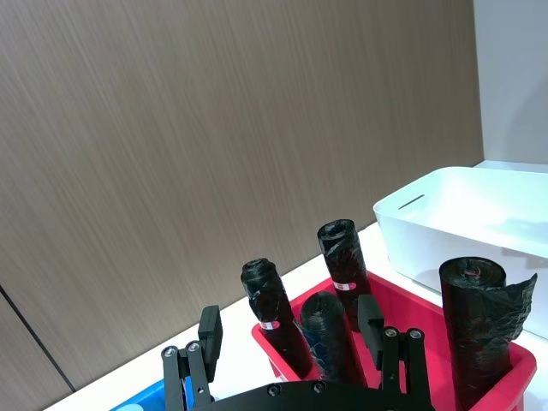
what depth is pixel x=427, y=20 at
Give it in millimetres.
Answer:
694
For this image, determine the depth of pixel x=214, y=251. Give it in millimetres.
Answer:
572
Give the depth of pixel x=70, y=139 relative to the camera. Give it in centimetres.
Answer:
44.9
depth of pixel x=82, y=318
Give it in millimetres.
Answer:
494
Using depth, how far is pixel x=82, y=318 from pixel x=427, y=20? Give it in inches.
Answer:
33.0
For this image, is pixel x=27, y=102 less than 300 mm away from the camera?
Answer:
Nope.
